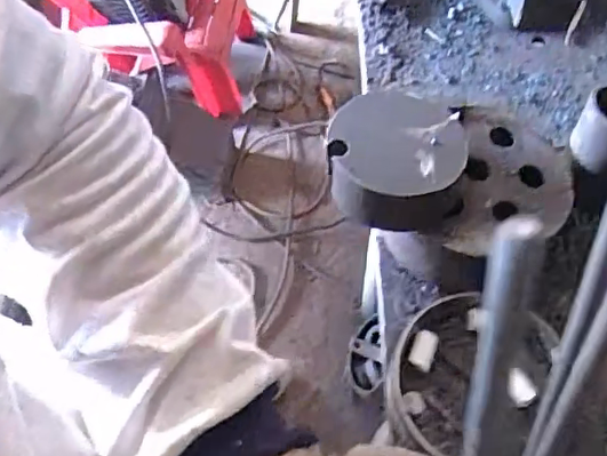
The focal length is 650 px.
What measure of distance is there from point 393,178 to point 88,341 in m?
0.15

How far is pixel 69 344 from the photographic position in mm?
286

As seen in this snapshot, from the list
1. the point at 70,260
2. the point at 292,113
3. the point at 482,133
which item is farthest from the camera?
the point at 292,113

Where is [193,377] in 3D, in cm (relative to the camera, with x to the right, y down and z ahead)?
(-4.4, 6.0, 28.4)

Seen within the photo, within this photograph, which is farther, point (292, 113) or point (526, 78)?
point (292, 113)

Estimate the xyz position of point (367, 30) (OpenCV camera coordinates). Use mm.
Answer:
(50, -153, 483)

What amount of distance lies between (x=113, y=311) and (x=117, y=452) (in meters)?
0.06

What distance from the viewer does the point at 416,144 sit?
333 millimetres

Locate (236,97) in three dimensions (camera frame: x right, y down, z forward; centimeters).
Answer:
(-16.2, -32.3, 158.2)

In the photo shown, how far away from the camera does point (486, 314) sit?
1.182 ft

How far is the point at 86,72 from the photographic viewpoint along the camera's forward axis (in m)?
0.29

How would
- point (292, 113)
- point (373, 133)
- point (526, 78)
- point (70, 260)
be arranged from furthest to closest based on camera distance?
point (292, 113) > point (526, 78) > point (373, 133) > point (70, 260)

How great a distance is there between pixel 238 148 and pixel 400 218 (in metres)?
1.26

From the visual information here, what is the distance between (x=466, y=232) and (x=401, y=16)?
0.22m

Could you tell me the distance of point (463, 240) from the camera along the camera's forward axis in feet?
1.14

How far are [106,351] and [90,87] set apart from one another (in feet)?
0.37

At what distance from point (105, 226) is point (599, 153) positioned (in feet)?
0.86

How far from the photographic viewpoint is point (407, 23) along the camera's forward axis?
0.48 metres

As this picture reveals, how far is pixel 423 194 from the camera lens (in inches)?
12.51

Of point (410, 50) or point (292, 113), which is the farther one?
point (292, 113)

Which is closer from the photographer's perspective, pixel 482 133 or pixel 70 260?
pixel 70 260

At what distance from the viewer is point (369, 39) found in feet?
1.57

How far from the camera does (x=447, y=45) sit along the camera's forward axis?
479 millimetres
